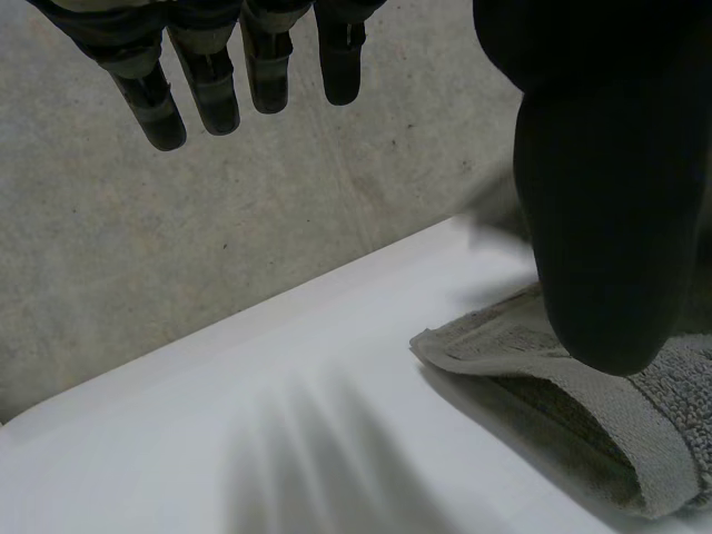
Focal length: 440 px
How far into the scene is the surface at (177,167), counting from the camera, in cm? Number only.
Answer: 60.8
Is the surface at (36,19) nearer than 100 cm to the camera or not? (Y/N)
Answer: Y
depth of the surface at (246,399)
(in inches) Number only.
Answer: 15.8
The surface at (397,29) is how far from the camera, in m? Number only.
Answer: 0.681
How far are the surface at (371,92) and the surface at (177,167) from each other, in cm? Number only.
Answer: 31.3
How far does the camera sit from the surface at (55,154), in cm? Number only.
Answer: 55.9
